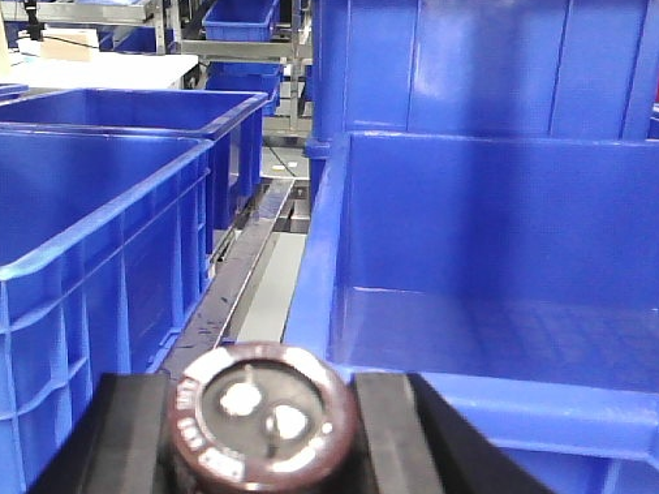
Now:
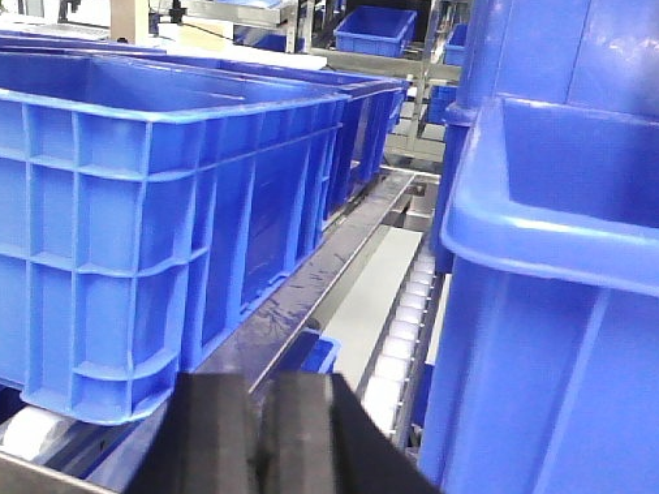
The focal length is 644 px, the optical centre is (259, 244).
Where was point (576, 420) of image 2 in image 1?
out of view
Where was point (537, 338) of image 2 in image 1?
hidden
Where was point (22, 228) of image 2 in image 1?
out of view
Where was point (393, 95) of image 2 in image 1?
[261, 111]
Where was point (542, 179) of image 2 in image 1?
[398, 199]
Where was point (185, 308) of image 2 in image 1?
[74, 418]
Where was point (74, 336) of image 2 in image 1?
out of view
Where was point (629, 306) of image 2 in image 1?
hidden
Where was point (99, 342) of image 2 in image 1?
out of view
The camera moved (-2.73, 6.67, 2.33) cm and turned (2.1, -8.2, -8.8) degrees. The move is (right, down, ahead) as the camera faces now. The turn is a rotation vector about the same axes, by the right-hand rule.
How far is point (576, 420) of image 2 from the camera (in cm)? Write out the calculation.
Same point in image 1: out of view, so can't triangulate
Estimated depth: about 21.4 cm
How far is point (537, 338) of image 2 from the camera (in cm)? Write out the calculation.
Same point in image 1: hidden, so can't triangulate
Estimated depth: about 20.7 cm
